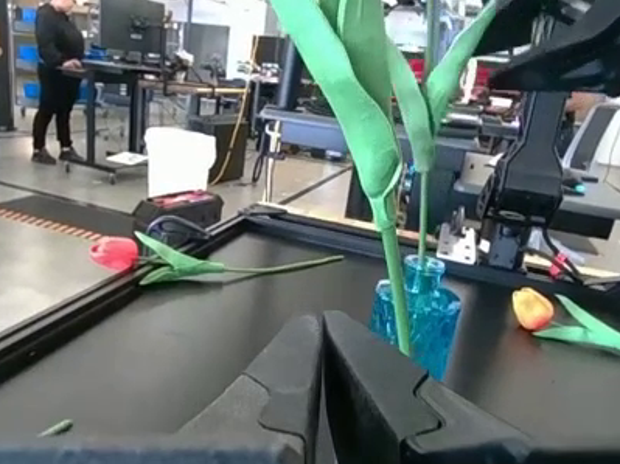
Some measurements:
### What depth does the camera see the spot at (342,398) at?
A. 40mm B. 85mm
B

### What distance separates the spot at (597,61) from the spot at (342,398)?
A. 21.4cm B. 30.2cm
B

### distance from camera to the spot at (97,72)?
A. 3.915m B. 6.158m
A

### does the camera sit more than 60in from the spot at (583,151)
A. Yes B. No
A

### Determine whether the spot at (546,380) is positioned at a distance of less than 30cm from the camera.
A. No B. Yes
A

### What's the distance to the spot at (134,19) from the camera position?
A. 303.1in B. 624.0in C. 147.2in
C

